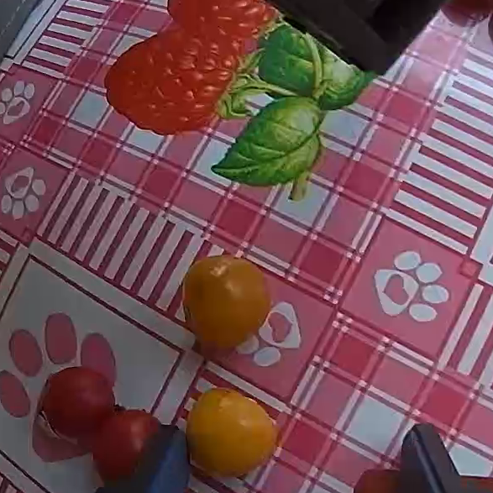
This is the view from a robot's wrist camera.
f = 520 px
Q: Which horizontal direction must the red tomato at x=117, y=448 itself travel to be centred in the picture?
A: right
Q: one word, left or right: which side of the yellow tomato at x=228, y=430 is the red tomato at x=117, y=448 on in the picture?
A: left
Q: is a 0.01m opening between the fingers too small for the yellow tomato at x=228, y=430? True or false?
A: true
